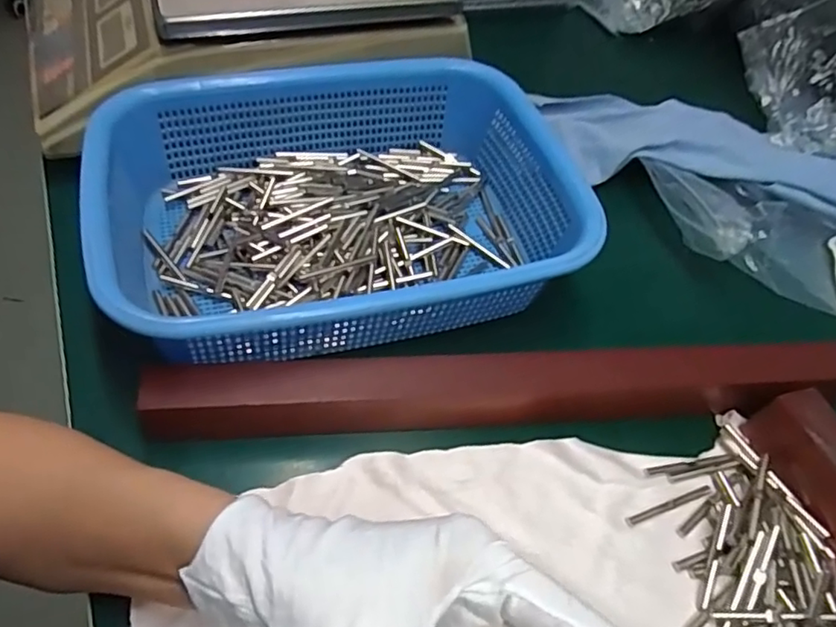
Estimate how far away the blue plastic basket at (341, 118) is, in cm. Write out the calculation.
Endpoints: (79, 237), (594, 190)
Real span ≈ 33.1 cm
Span in the image = √((594 - 79)² + (237 - 190)²) = 517 px
Focal length ≈ 600 px
Depth = focal length × real span / span in the image = 600 × 33.1 / 517 = 38.4 cm
